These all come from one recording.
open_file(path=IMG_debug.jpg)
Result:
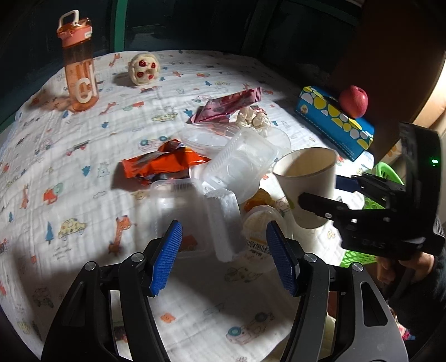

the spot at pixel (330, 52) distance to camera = 44.0 cm
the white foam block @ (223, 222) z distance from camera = 14.5 cm
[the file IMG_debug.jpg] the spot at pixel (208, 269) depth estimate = 16.6 cm
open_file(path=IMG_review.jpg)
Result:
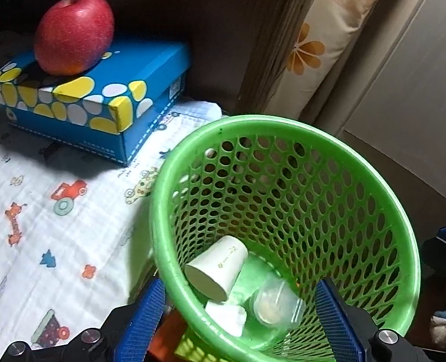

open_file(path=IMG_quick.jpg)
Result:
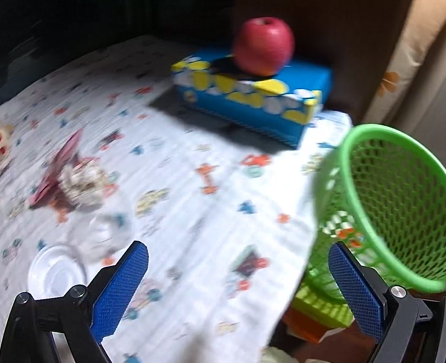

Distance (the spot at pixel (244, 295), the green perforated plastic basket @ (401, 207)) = 36.2 cm
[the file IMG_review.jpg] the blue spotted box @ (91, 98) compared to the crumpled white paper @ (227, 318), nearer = the blue spotted box
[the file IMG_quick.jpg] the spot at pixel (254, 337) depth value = 17.4 cm
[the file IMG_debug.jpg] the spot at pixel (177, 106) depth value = 31.8 cm
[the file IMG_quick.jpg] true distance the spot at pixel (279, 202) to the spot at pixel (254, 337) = 15.4 cm
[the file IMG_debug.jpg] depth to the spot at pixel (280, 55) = 62.3 cm
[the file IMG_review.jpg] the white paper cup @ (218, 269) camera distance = 36.4 cm
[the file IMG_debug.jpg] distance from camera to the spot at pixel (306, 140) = 35.0 cm
